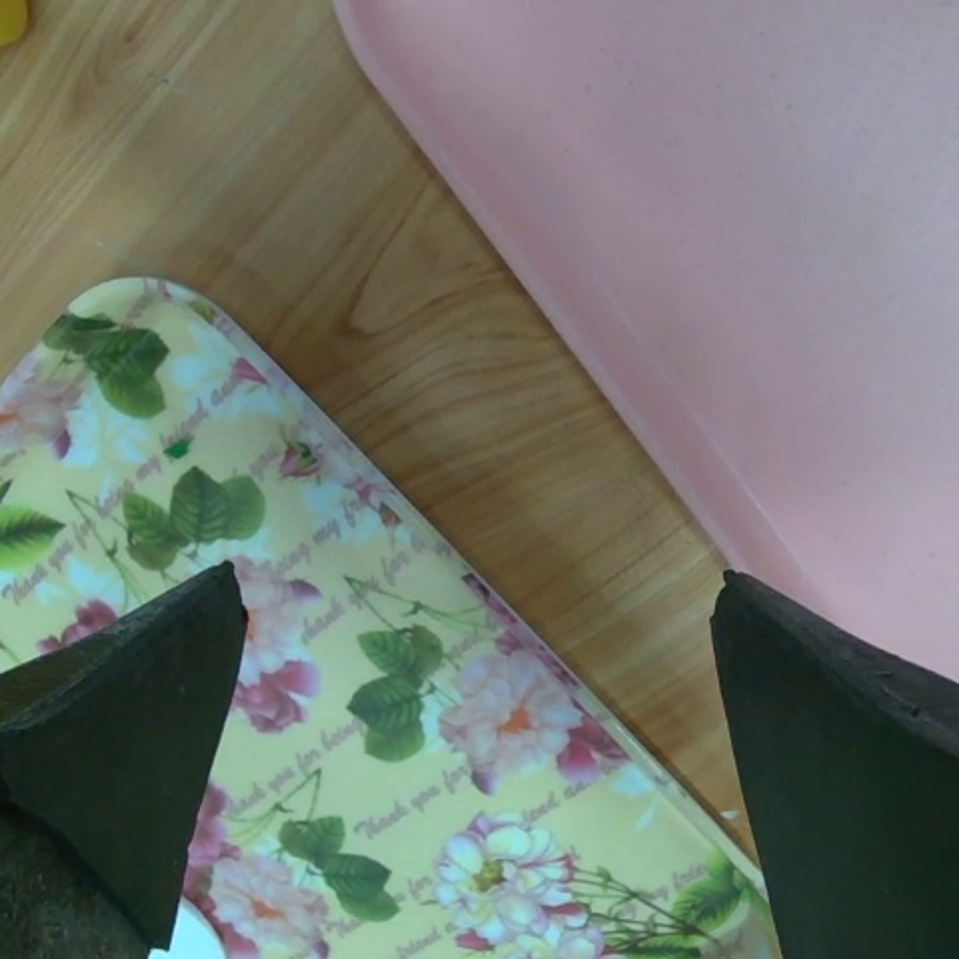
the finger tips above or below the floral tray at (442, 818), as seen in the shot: above
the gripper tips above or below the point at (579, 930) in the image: above
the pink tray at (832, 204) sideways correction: 62 millimetres to the right
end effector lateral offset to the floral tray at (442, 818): 9 millimetres to the left
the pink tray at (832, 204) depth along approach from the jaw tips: 53 millimetres
